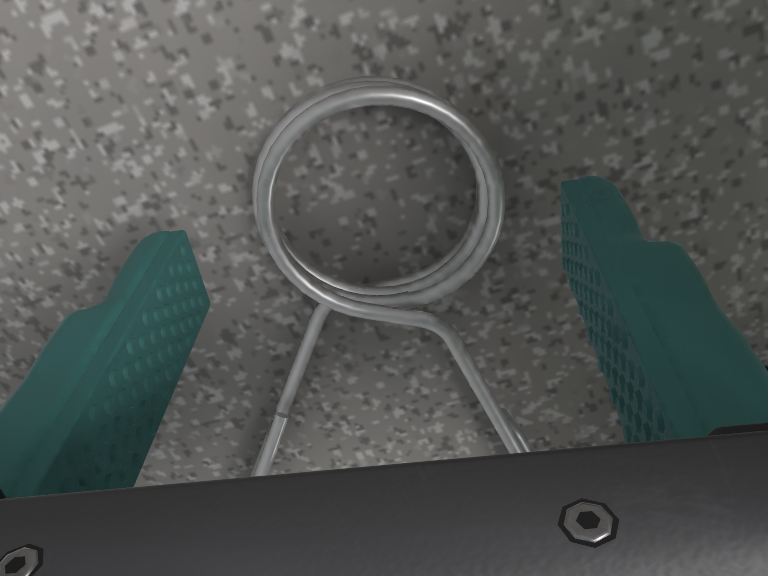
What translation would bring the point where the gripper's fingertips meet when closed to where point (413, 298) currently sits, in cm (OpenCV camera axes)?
(1.0, 1.2, 2.9)

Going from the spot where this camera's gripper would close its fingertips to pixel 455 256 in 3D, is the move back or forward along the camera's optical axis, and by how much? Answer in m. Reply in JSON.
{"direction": "forward", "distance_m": 0.028}

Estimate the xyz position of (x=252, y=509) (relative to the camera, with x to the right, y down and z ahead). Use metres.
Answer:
(-0.012, 0.020, 0.065)

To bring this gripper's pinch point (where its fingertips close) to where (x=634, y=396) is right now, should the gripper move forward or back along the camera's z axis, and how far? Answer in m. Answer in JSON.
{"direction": "back", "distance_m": 0.056}

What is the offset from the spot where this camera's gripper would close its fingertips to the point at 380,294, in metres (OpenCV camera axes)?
(0.001, 0.011, 0.034)

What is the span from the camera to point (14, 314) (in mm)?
203

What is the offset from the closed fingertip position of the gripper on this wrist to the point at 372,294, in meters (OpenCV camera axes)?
(-0.001, 0.011, 0.034)

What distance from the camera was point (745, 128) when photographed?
0.168m

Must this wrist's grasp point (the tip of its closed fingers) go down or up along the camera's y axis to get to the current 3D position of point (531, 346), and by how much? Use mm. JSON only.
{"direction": "down", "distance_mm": 26}

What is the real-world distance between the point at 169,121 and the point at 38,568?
0.128 meters

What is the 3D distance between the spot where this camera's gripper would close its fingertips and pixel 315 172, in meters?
0.035

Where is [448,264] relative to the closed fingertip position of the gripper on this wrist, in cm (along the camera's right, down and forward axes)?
(1.9, 0.3, 2.9)

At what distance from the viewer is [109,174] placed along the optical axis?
178 mm

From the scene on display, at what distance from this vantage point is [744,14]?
6.06 inches

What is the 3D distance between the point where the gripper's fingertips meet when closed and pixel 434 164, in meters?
0.034

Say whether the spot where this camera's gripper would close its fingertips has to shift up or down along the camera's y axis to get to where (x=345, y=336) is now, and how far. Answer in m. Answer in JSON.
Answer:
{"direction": "down", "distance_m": 0.023}

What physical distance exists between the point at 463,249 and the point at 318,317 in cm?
4.6

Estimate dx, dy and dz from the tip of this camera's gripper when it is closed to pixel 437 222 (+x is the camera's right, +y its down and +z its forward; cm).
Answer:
(1.6, -0.8, 3.1)

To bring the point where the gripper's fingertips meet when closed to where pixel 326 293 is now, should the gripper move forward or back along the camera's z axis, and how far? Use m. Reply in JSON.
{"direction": "forward", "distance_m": 0.025}
